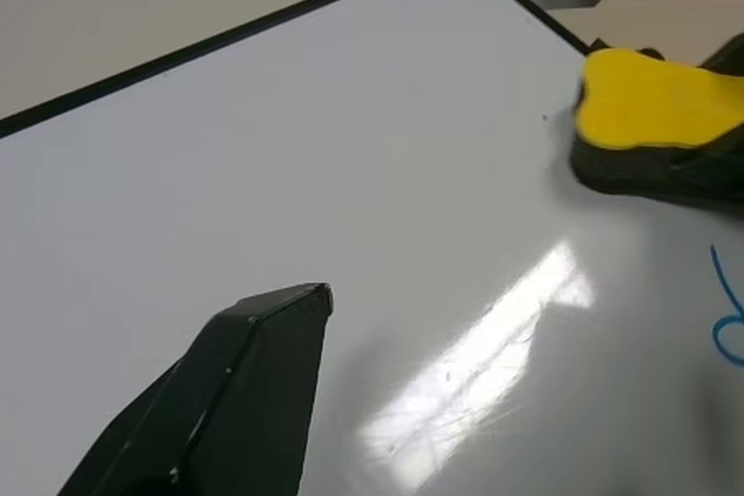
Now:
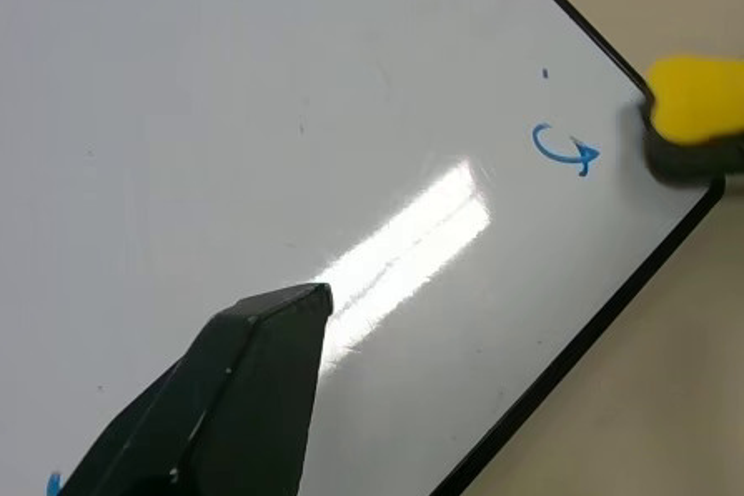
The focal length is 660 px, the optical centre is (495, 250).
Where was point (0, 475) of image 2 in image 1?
out of view
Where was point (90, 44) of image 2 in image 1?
[203, 258]
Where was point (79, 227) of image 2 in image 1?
hidden
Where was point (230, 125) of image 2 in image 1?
[357, 337]
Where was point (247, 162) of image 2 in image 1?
[379, 381]
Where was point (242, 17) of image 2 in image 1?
[361, 202]
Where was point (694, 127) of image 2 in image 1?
moved
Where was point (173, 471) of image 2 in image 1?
on the gripper
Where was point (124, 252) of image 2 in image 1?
out of view
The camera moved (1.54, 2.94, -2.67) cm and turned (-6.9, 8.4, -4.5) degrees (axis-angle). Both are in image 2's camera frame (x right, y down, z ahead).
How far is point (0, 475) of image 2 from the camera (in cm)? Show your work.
Match in image 1: out of view, so can't triangulate
Depth by eye ≈ 11.6 cm
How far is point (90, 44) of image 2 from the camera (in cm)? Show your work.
Match in image 1: (203, 258)
Lens distortion: small
Without the rotation = (203, 258) rotated by (6.9, -8.4, 4.5) degrees = (79, 146)
Shift in y = 146 - 44 = 102 px
Pixels from centre = 146 - 250 = -104 px
Depth = (focal length * move down - pixels from centre * move ahead) / shift = (660 * 2.94 - (-104) * (-2.67)) / 102 = (1940.4 - 277.68) / 102 = 1662.72 / 102 = 16.3 cm
